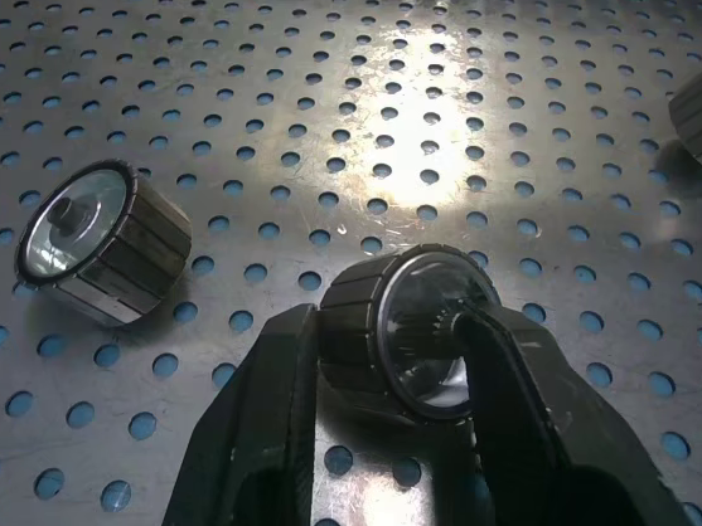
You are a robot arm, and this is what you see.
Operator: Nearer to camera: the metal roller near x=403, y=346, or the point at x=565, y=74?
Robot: The metal roller near x=403, y=346 sits closer.
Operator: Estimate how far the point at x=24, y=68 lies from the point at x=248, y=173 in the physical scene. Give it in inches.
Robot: Around 4.3 inches, point to point.
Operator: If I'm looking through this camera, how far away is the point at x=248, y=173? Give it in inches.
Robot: Close to 6.2 inches.
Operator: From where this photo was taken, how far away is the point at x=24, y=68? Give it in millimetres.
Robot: Its depth is about 186 millimetres.
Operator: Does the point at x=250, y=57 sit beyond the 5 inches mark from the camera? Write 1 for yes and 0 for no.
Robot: 1
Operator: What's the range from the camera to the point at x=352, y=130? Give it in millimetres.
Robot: Estimated at 170 millimetres.
